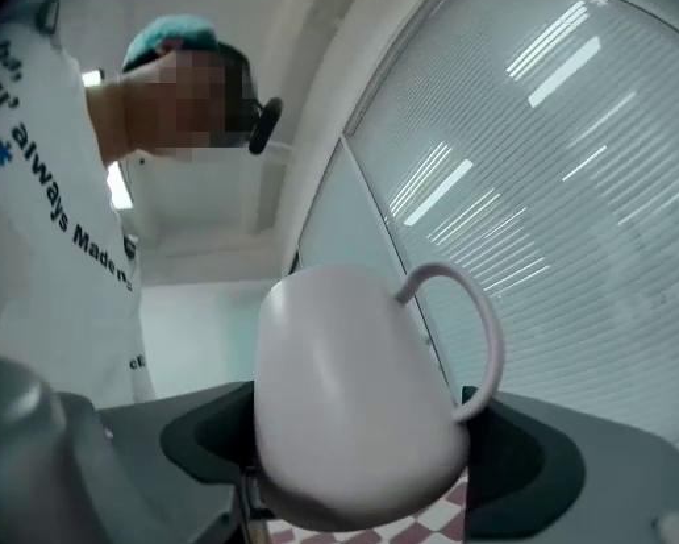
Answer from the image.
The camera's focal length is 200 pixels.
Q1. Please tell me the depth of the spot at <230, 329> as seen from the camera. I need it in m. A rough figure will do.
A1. Approx. 2.24 meters

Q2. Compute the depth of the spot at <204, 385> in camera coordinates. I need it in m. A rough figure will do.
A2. Approx. 1.85 meters

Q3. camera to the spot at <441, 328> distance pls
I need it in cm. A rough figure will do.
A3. Approx. 56 centimeters

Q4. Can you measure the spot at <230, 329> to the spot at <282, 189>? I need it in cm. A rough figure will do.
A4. Approx. 190 centimeters

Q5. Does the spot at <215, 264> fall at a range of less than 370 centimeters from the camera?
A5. Yes

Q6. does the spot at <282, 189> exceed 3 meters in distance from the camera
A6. No

